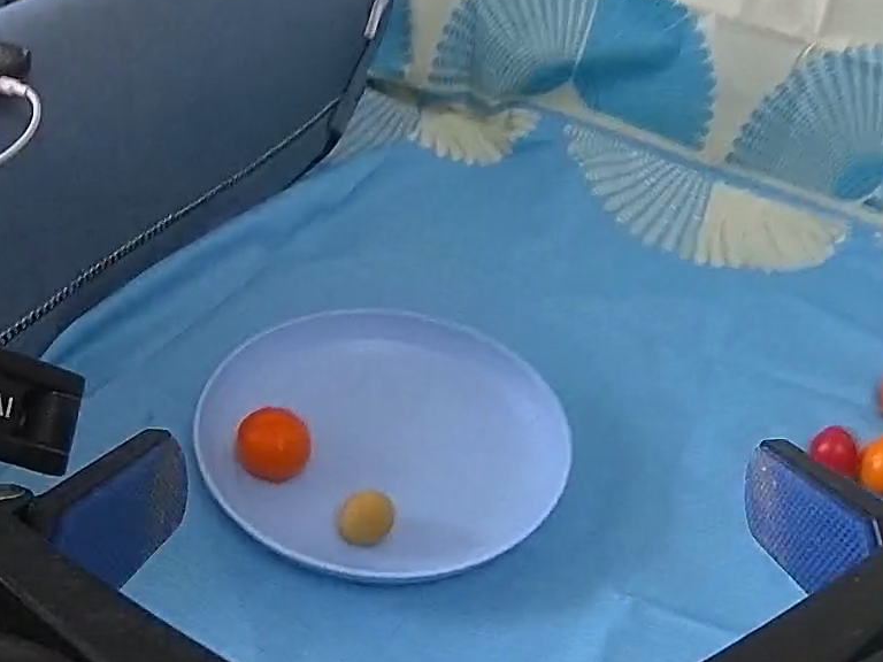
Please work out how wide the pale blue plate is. It measures about 19 centimeters.
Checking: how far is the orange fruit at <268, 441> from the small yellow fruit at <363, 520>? My estimate is 6 centimeters.
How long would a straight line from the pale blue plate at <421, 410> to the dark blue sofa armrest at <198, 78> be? That's roughly 28 centimeters.
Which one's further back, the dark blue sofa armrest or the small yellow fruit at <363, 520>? Farther: the dark blue sofa armrest
